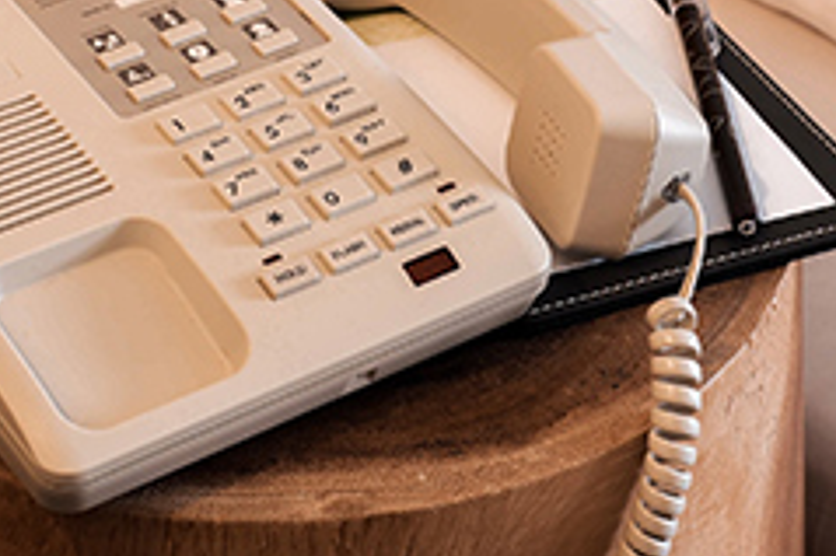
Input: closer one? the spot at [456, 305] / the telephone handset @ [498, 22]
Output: spot at [456, 305]
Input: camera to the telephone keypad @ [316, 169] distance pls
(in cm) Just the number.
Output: 83.2
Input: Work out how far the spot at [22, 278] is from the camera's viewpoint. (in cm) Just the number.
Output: 80.3
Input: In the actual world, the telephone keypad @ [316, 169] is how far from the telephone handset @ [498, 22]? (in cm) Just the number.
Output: 12.4
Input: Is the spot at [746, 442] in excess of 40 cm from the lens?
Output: yes
